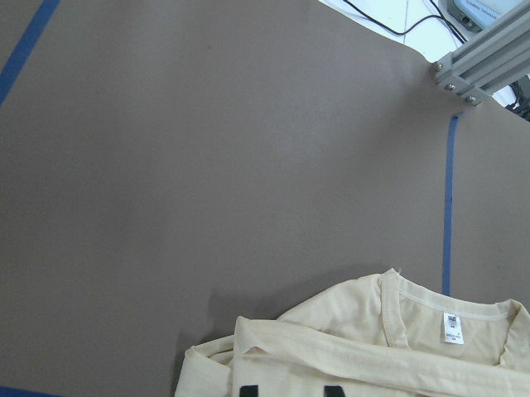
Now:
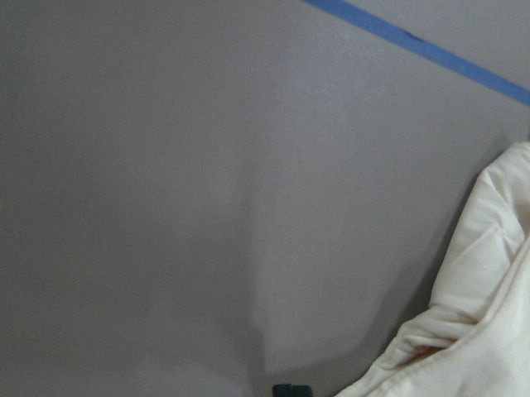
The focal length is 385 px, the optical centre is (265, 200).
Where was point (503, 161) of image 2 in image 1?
out of view
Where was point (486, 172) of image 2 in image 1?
out of view
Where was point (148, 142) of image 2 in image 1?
out of view
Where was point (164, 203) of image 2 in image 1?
out of view
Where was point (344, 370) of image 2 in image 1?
out of view
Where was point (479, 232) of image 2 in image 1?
out of view
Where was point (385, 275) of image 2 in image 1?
out of view
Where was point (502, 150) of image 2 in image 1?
out of view
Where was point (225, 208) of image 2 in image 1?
out of view
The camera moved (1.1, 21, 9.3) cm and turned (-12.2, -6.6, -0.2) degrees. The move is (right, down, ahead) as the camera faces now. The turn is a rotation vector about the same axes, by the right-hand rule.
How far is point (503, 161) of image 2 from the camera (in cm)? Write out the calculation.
Same point in image 1: out of view, so can't triangulate
Estimated depth ~ 21.8 cm
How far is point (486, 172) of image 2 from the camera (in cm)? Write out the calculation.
Same point in image 1: out of view, so can't triangulate
Estimated depth ~ 21.6 cm
